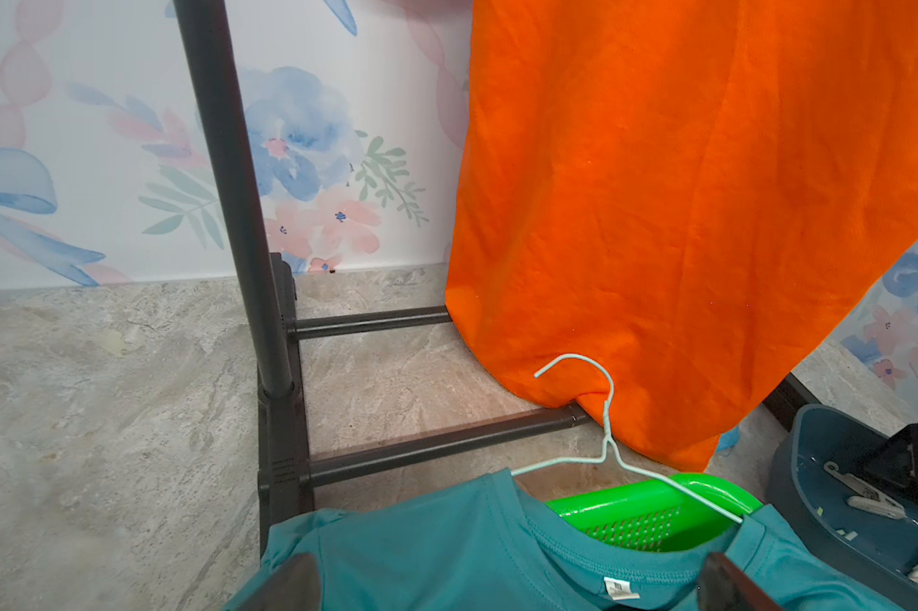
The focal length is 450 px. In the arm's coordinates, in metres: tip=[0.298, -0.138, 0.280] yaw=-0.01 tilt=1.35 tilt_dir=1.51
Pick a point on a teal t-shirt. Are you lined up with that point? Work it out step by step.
Teal t-shirt: at (433, 566)
Spot straight below the gripper: below the image
Error right in the image ≈ -0.010 m
Error up in the image ≈ 0.066 m
Image right, in the arm's axes = (cos(yaw), sin(yaw)) = (cos(-0.01), sin(-0.01)) = (1.000, -0.010)
Image up, in the arm's axes = (-sin(yaw), cos(yaw)) = (0.010, 1.000)
Move = error right * image right + error up * image up = -0.010 * (1.000, -0.010) + 0.066 * (0.010, 1.000) = (-0.009, 0.066) m
Goal = tip + move = (0.298, -0.138) + (-0.009, 0.066) = (0.289, -0.072) m
Distance to move = sqrt((-0.009)^2 + 0.066^2) = 0.067 m
Lined up (within 0.02 m)? 0.067 >= 0.02, so no
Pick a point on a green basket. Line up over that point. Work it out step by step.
Green basket: at (655, 497)
Spot straight below the gripper: below the image
Error right in the image ≈ 0.143 m
Error up in the image ≈ 0.127 m
Image right, in the arm's axes = (cos(yaw), sin(yaw)) = (cos(-0.01), sin(-0.01)) = (1.000, -0.010)
Image up, in the arm's axes = (-sin(yaw), cos(yaw)) = (0.010, 1.000)
Move = error right * image right + error up * image up = 0.143 * (1.000, -0.010) + 0.127 * (0.010, 1.000) = (0.144, 0.126) m
Goal = tip + move = (0.298, -0.138) + (0.144, 0.126) = (0.442, -0.012) m
Distance to move = sqrt(0.144^2 + 0.126^2) = 0.191 m
Lined up before the move (within 0.02 m)? 0.191 >= 0.02, so no
